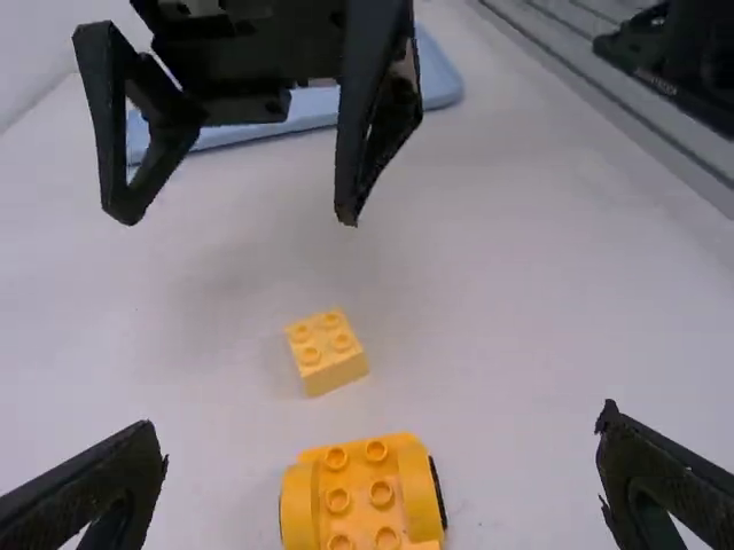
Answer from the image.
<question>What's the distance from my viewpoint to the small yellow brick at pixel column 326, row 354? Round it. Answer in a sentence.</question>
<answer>The distance between the lens and the small yellow brick at pixel column 326, row 354 is 22 centimeters.</answer>
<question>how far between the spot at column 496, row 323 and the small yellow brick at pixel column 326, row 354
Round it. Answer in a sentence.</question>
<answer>The spot at column 496, row 323 and the small yellow brick at pixel column 326, row 354 sit about 9 centimeters from each other.</answer>
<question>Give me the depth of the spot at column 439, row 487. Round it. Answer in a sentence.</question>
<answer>By my estimate, the spot at column 439, row 487 is 18 centimeters from the camera.</answer>
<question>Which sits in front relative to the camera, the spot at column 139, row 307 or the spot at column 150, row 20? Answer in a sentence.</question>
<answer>Comparing the spot at column 139, row 307 with the spot at column 150, row 20, the nearer to the camera is the spot at column 150, row 20.</answer>
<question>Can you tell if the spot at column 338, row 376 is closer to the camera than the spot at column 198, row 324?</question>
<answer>yes</answer>
